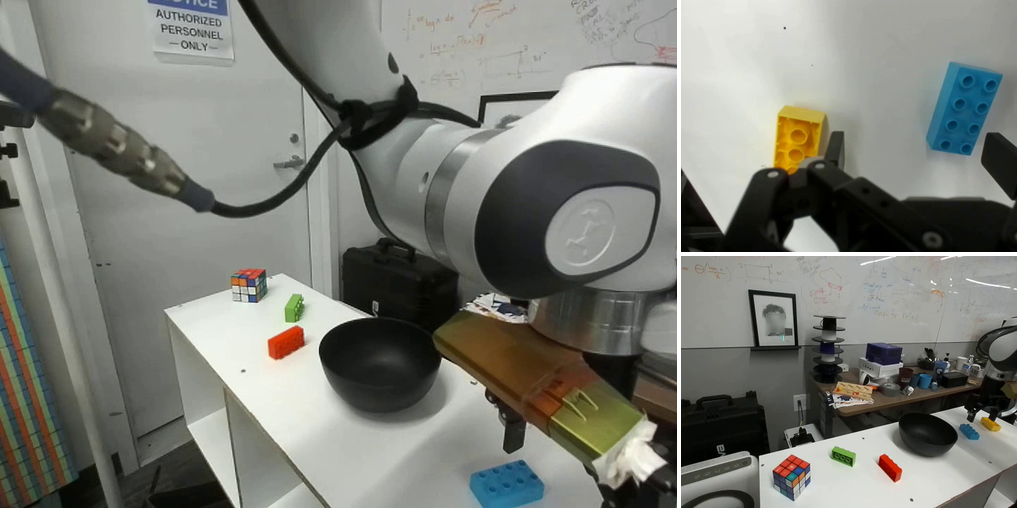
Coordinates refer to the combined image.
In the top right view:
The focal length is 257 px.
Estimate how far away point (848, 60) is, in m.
0.186
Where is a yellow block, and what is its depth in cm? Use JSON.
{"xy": [800, 136], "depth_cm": 19.0}
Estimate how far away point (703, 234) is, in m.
1.149
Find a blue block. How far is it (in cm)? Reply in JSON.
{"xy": [964, 111], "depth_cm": 17.7}
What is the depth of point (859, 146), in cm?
21.5
